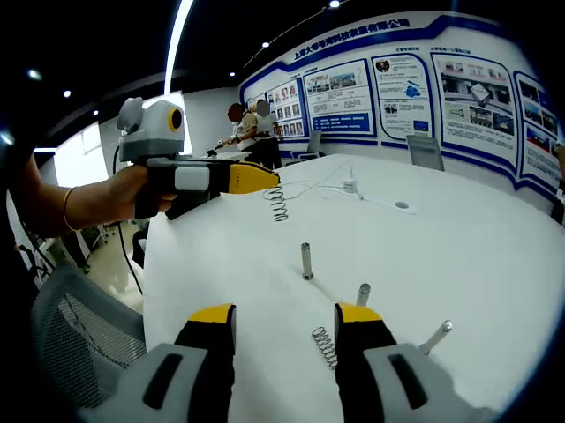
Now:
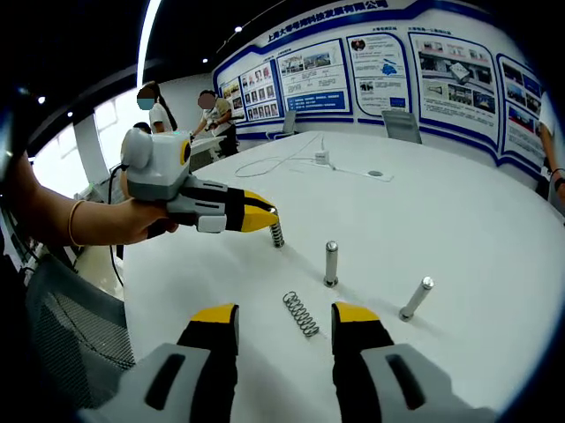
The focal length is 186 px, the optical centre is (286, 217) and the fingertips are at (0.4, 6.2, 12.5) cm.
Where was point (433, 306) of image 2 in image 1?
[451, 347]
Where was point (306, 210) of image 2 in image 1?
[336, 242]
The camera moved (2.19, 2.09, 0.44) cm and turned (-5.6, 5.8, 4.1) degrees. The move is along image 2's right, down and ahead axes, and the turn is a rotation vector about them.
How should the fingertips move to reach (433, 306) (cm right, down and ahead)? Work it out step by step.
In image 1: (451, 347)
Lens distortion: too large to triangulate
Estimated depth ~ 13.8 cm
Right of the camera ~ 16.1 cm
Down from the camera ~ 9.7 cm
Offset = (right, down, depth) - fingertips = (16.1, 9.7, 13.8) - (0.4, 6.2, 12.5) = (15.7, 3.5, 1.3) cm
Between the fingers? no
